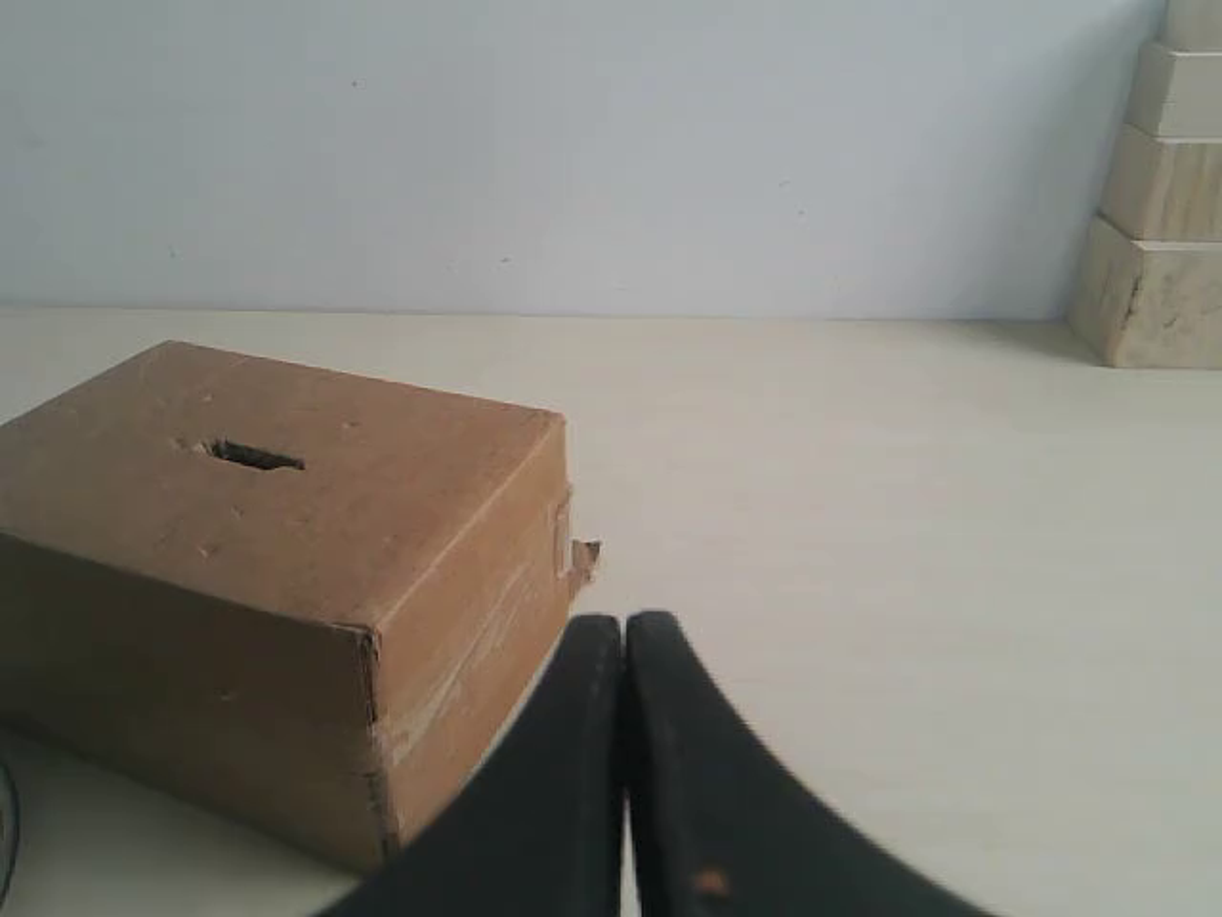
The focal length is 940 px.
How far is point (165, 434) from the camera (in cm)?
34.4
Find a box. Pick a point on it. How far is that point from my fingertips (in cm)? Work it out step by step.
Where the fingertips would meet: pixel (620, 685), depth ~ 12.0 cm
Box: pixel (291, 581), depth ~ 26.9 cm
Forward = object depth - fingertip depth = 26.9 - 12.0 = 14.9 cm
Right of the fingertips ~ -9.2 cm
Down from the fingertips ~ 1.2 cm
Straight-line distance = sqrt(forward**2 + right**2 + down**2) = sqrt(14.9**2 + (-9.2)**2 + 1.2**2) = 17.6 cm
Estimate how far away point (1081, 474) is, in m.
0.51
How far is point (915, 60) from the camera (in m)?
0.60
